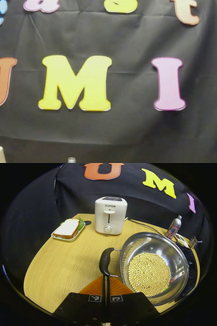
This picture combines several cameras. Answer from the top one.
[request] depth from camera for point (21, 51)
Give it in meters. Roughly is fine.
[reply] 0.84 meters
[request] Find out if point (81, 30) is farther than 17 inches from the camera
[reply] yes
